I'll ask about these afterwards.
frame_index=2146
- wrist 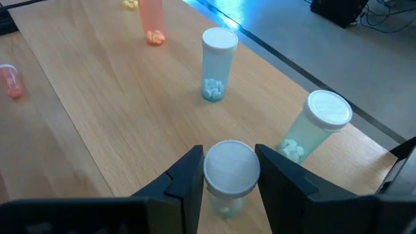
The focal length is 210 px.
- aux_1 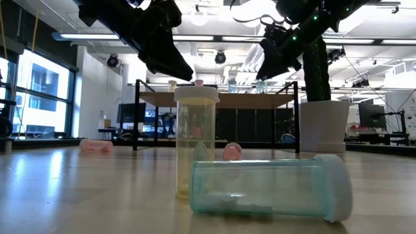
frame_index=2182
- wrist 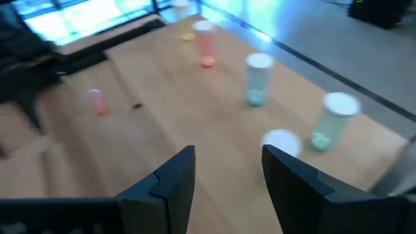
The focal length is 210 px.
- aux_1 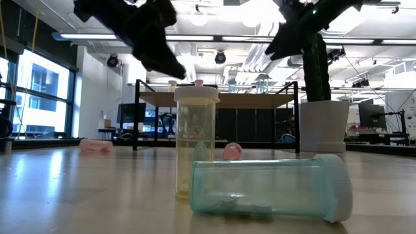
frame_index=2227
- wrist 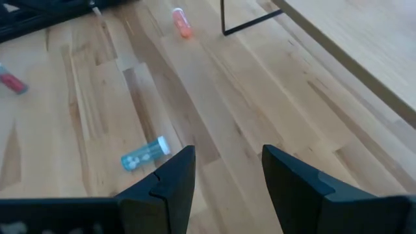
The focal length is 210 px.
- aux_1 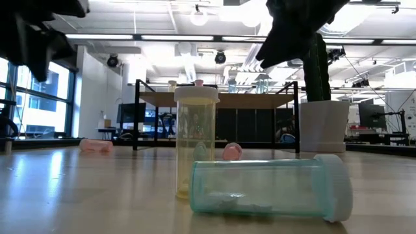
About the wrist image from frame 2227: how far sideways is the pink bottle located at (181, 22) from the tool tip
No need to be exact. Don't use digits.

left seventy-four millimetres

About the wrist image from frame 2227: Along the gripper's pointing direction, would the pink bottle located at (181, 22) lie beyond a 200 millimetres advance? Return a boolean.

true

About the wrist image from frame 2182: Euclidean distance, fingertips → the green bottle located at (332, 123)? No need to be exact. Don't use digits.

one hundred sixteen millimetres

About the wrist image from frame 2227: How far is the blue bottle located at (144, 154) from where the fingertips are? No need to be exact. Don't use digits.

two hundred nine millimetres

